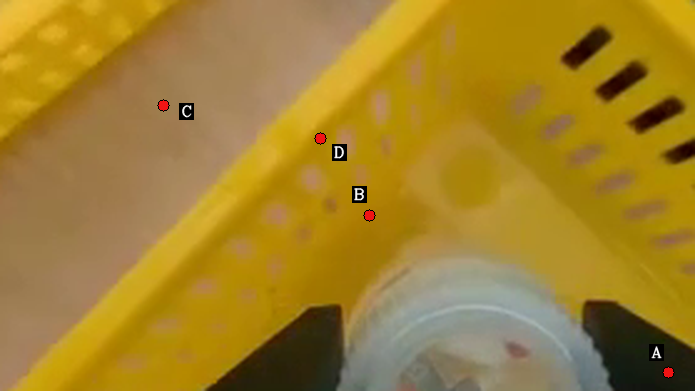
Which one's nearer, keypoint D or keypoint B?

Closer: keypoint D

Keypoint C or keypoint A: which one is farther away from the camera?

Keypoint C is farther.

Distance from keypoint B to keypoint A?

About 74 millimetres, straight-line.

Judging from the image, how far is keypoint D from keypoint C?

Around 63 millimetres, point to point.

